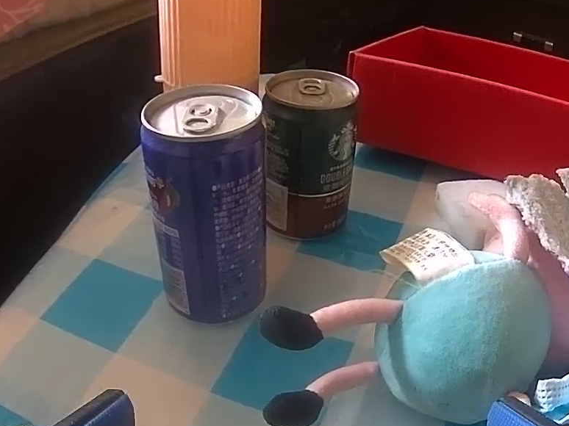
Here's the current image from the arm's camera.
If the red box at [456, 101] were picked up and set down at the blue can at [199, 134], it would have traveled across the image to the left.
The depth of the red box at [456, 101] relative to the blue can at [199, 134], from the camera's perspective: farther.
